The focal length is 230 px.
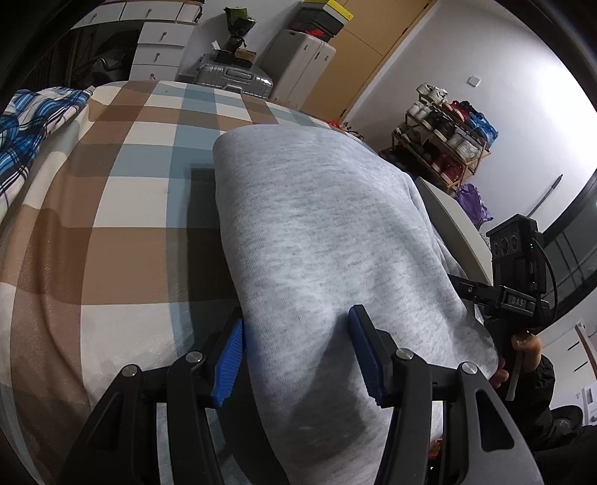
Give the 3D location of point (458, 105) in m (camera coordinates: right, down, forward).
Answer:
(1.028, -0.977, 1.018)

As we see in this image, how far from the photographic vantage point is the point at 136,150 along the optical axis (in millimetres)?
180

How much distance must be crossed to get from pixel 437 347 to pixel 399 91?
2.233 meters

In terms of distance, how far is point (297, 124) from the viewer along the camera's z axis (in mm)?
423

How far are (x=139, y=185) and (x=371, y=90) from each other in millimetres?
2405

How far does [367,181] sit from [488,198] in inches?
57.66

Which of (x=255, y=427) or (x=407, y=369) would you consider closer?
(x=407, y=369)

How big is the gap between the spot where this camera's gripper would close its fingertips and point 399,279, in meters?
0.074

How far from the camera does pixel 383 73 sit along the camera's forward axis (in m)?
1.637

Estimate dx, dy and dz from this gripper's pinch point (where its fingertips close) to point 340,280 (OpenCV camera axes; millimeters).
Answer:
(23, -20, 1)

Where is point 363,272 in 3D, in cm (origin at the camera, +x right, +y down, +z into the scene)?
(4.0, 1.0, 14.2)

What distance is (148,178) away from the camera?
16.8 centimetres

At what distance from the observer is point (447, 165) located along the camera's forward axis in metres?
1.123

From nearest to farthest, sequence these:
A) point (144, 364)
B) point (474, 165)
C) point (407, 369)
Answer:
1. point (407, 369)
2. point (144, 364)
3. point (474, 165)

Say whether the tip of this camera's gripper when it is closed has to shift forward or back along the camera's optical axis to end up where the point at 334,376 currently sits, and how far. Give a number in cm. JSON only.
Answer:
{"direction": "back", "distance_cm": 3.3}

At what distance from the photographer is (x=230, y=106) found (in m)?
0.343

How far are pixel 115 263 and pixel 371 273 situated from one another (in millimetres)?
166

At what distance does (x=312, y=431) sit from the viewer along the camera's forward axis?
84mm

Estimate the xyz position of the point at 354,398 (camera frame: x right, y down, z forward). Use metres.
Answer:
(0.026, 0.068, 0.093)

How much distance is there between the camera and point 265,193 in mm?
141

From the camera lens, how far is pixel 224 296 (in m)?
0.142

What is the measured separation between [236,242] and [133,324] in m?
0.077

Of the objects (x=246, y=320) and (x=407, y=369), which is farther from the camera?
(x=246, y=320)

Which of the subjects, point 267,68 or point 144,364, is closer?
point 144,364

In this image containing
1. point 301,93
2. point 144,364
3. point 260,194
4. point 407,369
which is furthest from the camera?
point 301,93

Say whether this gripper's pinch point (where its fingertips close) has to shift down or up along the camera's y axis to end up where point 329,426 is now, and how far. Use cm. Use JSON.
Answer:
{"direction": "down", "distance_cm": 4.4}

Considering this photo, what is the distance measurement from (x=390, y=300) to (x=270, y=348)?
0.274 ft
